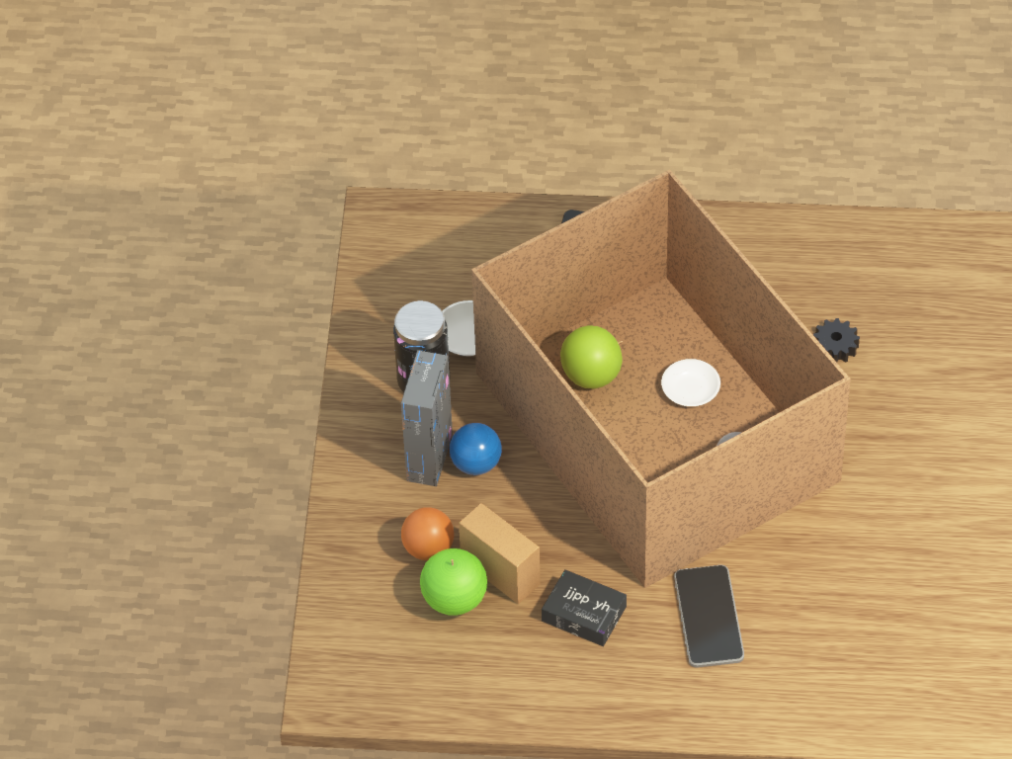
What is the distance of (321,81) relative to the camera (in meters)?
6.118

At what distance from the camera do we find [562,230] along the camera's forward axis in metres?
4.598

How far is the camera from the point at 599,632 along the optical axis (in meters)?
4.452

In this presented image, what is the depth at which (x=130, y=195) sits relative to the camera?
5978 millimetres

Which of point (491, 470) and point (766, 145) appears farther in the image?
point (766, 145)

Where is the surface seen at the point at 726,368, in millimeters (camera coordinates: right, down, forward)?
(289, -15, 4723)

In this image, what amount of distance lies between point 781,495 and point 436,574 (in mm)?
453

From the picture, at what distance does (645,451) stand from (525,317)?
0.774 ft

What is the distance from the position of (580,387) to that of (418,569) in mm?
348

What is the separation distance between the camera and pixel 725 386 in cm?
470.5

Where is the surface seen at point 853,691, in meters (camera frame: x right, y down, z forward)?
(0.426, 0.382, 4.428)

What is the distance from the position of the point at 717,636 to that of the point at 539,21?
6.452 ft

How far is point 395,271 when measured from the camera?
15.864ft

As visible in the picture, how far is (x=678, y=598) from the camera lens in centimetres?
450.6

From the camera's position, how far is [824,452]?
4536 millimetres

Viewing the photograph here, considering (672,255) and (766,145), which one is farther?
(766,145)

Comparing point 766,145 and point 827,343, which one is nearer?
point 827,343
